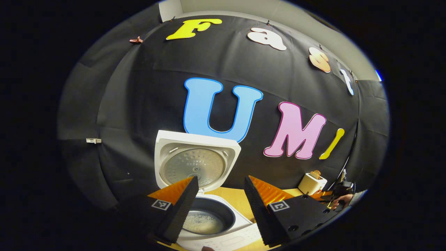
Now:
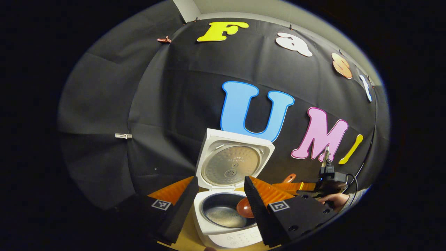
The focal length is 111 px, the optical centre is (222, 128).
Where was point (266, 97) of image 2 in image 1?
[231, 93]
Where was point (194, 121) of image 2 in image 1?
[158, 123]
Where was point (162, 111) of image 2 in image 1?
[128, 113]
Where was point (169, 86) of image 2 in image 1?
[135, 87]
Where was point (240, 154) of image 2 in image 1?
[200, 157]
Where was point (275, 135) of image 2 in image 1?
[243, 133]
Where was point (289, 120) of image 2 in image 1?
[257, 116]
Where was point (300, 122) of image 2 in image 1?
[271, 118]
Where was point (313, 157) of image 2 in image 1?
[288, 155]
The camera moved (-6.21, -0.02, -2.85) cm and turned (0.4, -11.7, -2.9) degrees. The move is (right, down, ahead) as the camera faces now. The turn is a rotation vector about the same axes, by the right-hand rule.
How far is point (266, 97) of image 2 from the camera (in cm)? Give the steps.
In image 1: (231, 93)
Lens distortion: too large to triangulate
Depth by eye: about 45.5 cm
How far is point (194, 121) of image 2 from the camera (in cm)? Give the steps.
In image 1: (158, 123)
Lens distortion: too large to triangulate
Depth by eye: about 54.0 cm
